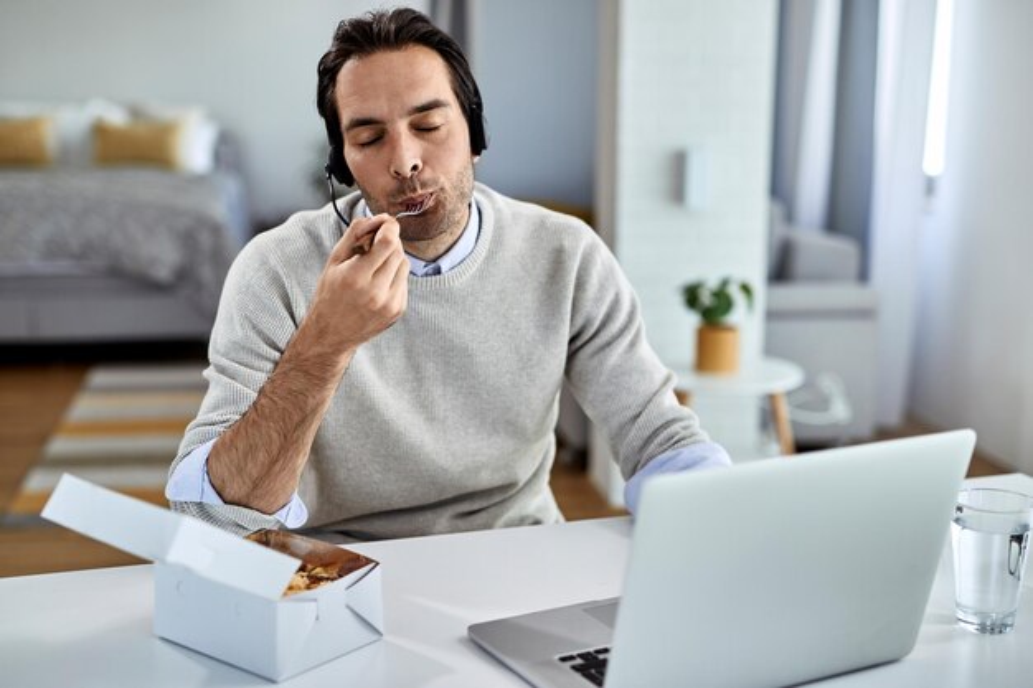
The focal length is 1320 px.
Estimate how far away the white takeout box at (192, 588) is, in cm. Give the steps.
Edge pixels: (42, 516), (384, 610)
Real span ~ 27.7 cm
Span in the image = sqrt((384 - 42)**2 + (610 - 516)**2) = 355 px
Distance from the camera = focal length * real span / span in the image = 1320 * 27.7 / 355 = 103.0 cm
